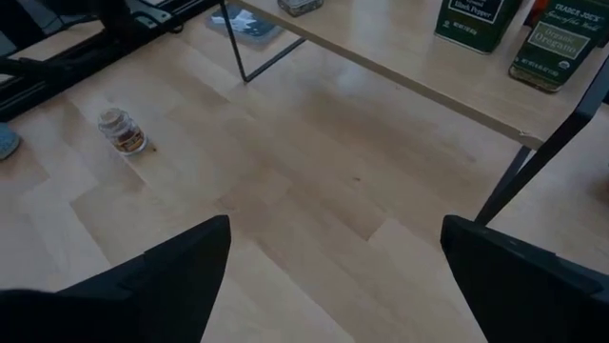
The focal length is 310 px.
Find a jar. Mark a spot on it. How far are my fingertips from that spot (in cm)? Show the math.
Where the fingertips would meet: pixel (336, 225), depth ≈ 10.9 cm
Jar: pixel (117, 125), depth ≈ 40.2 cm
Forward = object depth − fingertip depth = 40.2 − 10.9 = 29.3 cm
Right of the fingertips ≈ -26.0 cm
Down from the fingertips ≈ -8.0 cm
Straight-line distance = √(forward² + right² + down²) = √(29.3² + (-26.0)² + (-8.0)²) = 40.0 cm
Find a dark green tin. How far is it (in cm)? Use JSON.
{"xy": [474, 20], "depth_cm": 27.5}
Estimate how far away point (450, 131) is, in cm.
42.6
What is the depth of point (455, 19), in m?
0.285
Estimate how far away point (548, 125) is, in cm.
23.7
